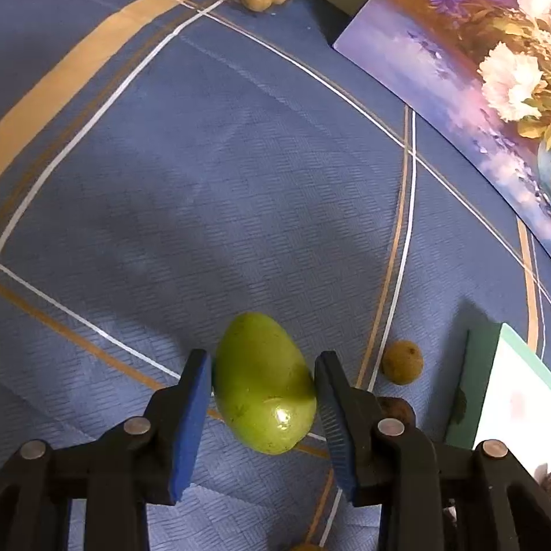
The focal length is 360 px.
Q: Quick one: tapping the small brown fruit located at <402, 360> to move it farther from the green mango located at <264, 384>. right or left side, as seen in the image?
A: left
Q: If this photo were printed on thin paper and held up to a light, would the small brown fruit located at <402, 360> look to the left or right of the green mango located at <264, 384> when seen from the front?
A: right
